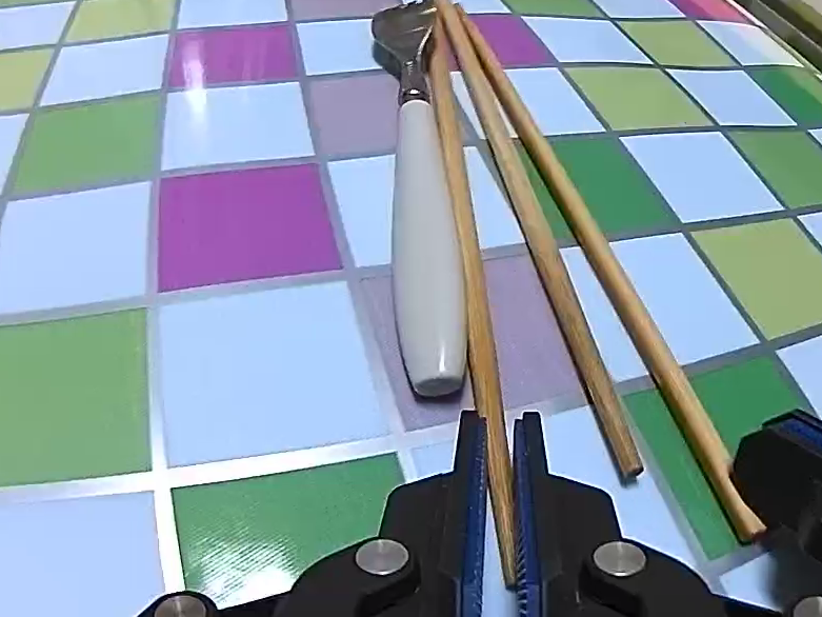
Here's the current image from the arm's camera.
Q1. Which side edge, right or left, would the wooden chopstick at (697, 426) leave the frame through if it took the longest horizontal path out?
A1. left

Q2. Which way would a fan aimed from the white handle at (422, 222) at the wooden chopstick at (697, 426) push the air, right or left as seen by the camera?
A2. right

